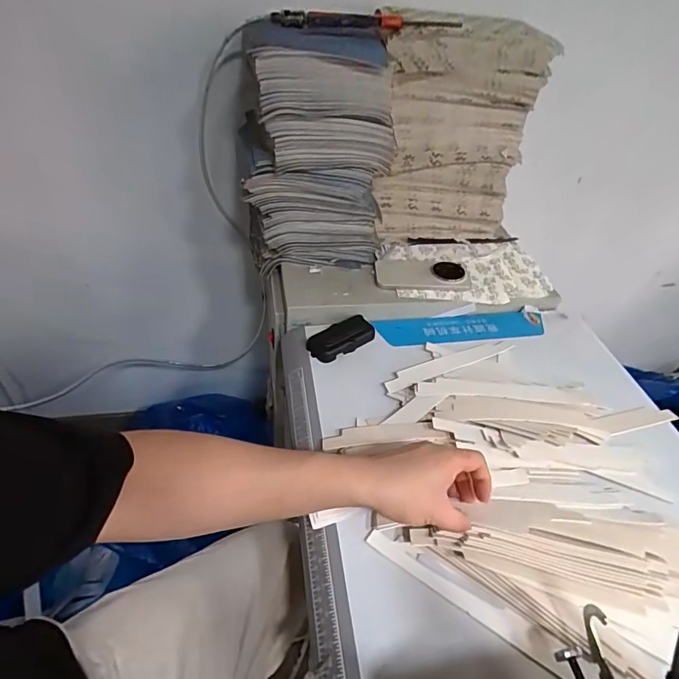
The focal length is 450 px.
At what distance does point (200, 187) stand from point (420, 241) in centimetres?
44.4

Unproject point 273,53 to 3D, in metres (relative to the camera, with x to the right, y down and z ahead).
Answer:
(-0.083, -0.361, 0.570)

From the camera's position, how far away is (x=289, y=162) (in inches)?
26.30

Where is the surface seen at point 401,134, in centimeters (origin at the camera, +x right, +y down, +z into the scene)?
(10.2, -33.6, 74.0)

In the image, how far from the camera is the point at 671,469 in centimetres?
56.5

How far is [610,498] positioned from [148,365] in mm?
1061

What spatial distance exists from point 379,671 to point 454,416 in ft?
0.946

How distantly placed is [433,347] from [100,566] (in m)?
0.920

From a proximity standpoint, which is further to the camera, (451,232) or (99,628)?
(451,232)

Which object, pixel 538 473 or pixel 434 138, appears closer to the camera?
pixel 538 473

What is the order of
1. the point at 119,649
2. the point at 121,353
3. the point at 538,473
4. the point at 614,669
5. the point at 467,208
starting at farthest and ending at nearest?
the point at 121,353 > the point at 467,208 > the point at 538,473 > the point at 119,649 > the point at 614,669

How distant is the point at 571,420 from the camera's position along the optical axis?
1.944 feet

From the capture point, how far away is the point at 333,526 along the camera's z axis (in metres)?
0.493

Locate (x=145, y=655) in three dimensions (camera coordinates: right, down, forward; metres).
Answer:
(-0.195, 0.318, 0.453)

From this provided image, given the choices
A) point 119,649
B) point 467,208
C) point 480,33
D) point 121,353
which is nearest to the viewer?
point 119,649

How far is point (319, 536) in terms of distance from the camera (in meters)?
0.488

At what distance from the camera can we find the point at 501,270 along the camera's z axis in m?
0.814

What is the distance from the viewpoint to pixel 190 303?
1.114 metres

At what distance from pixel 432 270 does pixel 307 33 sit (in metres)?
0.399

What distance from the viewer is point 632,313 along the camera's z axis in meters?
1.438

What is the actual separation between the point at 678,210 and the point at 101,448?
1521 millimetres

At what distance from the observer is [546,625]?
0.425 metres

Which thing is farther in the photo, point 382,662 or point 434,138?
point 434,138
